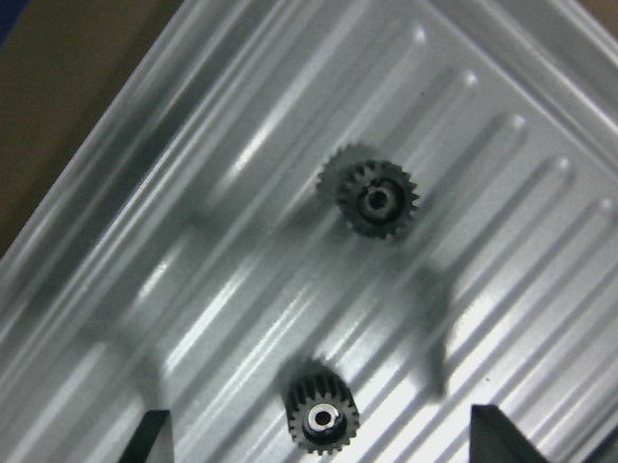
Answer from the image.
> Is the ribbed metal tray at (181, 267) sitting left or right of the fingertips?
left
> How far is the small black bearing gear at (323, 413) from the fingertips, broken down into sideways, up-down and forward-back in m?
0.001 right, then 0.008 up, then 0.012 back
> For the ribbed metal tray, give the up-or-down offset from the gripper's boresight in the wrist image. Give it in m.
0.052 up
